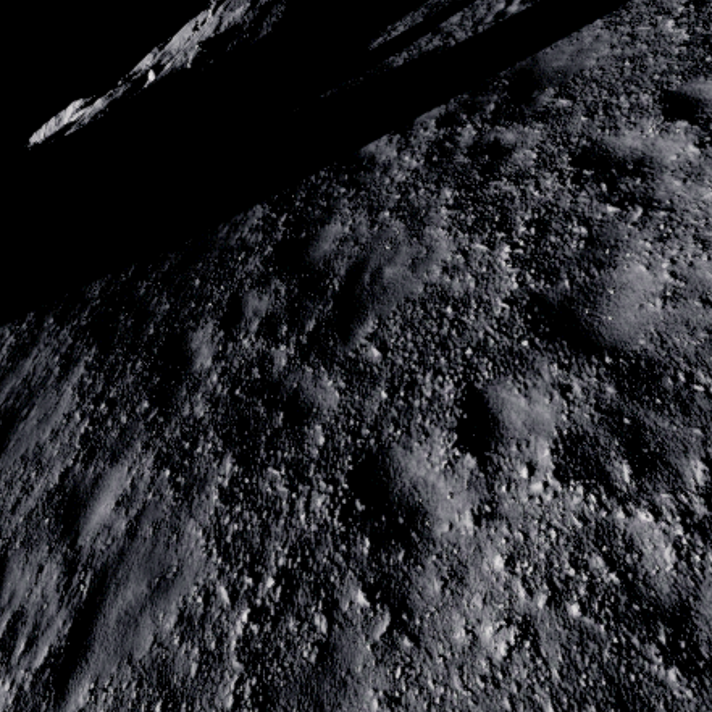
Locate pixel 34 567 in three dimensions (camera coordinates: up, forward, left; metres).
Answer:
(-2.33, 6.07, 3.54)

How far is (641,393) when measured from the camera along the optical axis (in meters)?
3.60

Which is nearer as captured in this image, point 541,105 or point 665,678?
point 665,678

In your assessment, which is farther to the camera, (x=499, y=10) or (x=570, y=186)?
(x=499, y=10)

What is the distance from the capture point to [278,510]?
15.5 ft

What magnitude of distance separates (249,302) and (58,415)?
322cm

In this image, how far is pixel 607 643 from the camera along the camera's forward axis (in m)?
2.88

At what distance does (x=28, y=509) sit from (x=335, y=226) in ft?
17.4

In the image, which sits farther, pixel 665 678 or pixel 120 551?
pixel 120 551

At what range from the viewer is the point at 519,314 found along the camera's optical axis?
4640 mm

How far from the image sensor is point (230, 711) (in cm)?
386

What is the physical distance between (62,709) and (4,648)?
4.57ft

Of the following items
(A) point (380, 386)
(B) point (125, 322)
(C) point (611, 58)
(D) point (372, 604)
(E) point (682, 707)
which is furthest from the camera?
(B) point (125, 322)

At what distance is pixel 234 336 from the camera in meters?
6.80

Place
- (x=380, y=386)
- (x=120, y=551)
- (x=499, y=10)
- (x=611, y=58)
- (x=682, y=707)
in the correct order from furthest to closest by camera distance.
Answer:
(x=499, y=10) > (x=611, y=58) > (x=120, y=551) > (x=380, y=386) > (x=682, y=707)

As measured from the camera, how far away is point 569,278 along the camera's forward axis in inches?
180

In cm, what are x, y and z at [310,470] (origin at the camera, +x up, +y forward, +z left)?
(-104, 481, 40)

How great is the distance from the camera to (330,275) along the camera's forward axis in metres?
6.58

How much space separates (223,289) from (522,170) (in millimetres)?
4470

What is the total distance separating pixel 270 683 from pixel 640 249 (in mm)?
4535

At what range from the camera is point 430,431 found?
439 centimetres

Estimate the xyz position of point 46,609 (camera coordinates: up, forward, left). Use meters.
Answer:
(-2.56, 5.56, 3.12)

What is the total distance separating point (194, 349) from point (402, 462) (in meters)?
3.88
